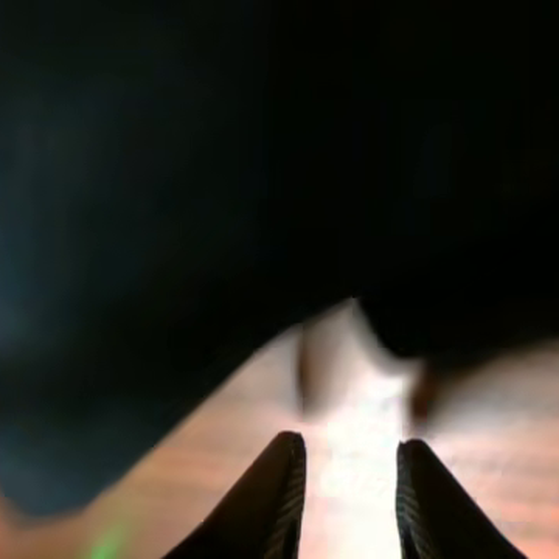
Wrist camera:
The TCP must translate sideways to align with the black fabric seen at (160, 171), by 3.2 cm left.
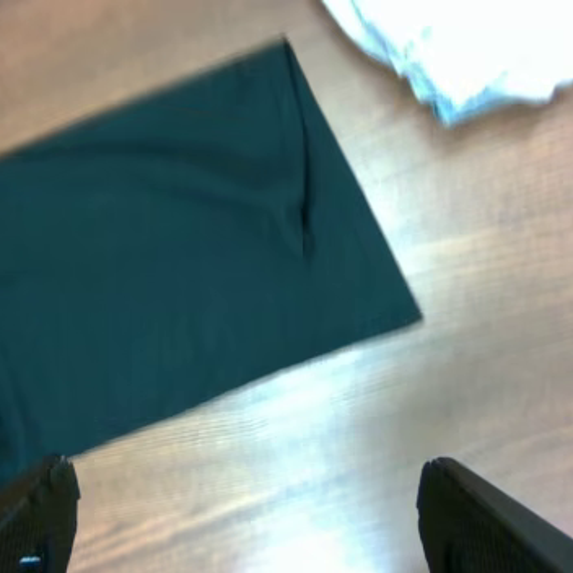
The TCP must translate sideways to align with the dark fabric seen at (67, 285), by 17.2 cm left.
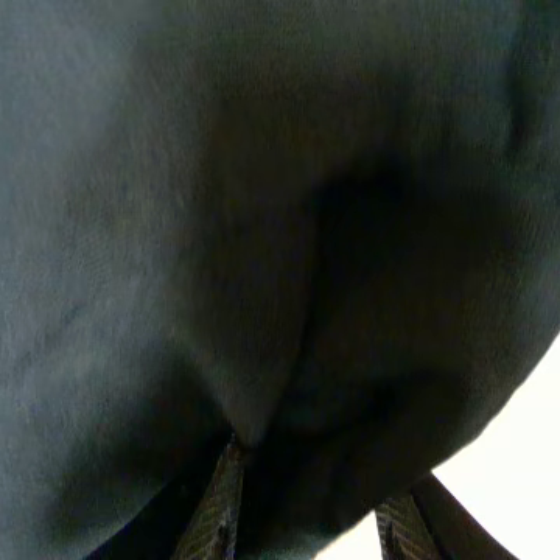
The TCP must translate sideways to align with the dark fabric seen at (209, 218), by 1.6 cm left.
